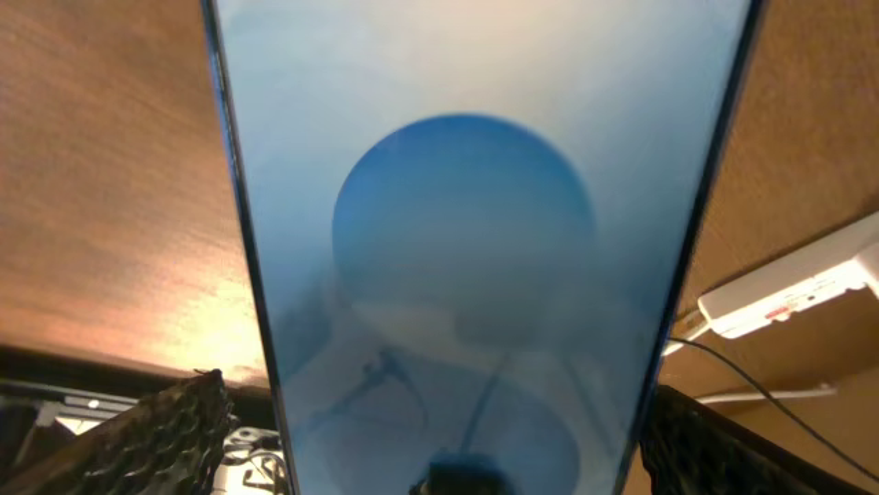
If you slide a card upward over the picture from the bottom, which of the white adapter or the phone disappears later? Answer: the phone
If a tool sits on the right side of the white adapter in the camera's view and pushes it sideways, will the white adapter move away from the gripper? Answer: no
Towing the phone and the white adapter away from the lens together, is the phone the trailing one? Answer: yes
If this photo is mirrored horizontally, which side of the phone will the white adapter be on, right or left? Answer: left
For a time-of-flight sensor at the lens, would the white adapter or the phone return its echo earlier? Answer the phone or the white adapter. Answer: the phone
